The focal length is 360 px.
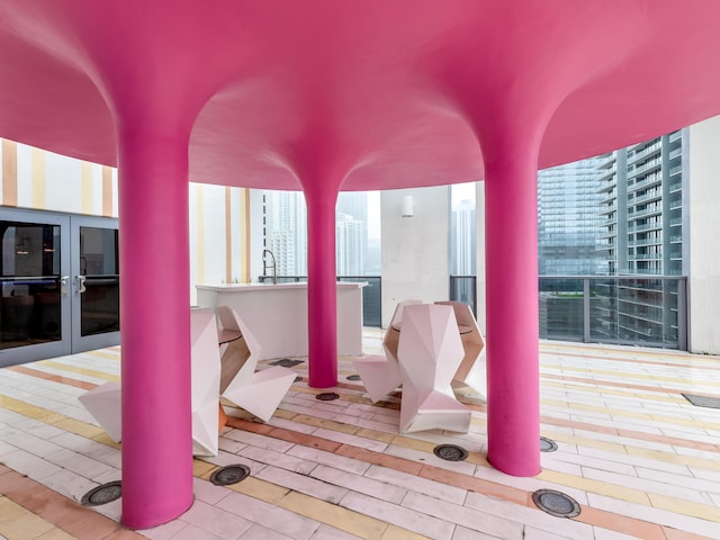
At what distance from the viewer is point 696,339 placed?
524cm

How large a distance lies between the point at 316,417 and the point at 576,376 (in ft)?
10.3

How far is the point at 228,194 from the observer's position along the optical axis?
27.9 ft

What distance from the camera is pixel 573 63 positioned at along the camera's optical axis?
81.2 inches

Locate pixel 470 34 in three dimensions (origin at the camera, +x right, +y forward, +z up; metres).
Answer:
(0.57, 1.87, 1.22)

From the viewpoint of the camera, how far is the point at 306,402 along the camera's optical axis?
356 cm

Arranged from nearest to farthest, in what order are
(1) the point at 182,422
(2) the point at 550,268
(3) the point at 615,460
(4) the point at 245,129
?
(1) the point at 182,422 < (3) the point at 615,460 < (4) the point at 245,129 < (2) the point at 550,268

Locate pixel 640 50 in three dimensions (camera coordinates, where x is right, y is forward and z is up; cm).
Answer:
(158, 204, 124)

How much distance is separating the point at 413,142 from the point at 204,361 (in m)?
2.71

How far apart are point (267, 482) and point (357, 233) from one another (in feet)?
22.0

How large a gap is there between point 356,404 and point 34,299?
5.12 m

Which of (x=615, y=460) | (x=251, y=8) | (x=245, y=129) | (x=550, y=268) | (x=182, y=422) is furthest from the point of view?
(x=550, y=268)

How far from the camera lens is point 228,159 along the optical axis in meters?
4.02

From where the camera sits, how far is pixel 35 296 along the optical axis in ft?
17.4

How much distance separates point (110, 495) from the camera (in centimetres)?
213

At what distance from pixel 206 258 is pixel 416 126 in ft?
20.7

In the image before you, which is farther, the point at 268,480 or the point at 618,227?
the point at 618,227

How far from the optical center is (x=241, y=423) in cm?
310

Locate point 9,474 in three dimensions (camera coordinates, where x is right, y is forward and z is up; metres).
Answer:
(-2.28, 2.36, -1.33)

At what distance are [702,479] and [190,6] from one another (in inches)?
149

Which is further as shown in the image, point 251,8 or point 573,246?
point 573,246

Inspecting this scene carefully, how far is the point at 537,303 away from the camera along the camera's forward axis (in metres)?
2.33
